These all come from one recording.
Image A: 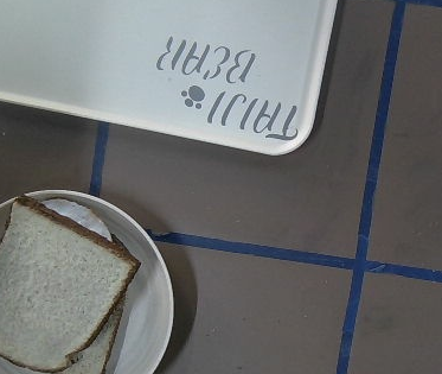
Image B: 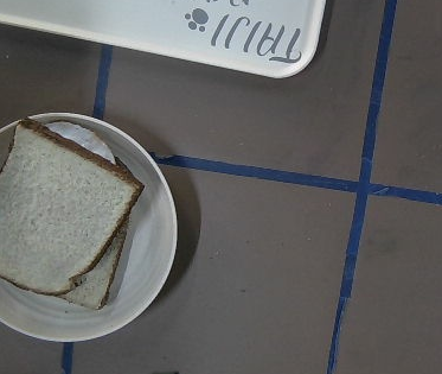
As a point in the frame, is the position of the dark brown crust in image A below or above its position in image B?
Below.
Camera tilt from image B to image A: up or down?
Up.
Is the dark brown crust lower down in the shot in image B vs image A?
No.
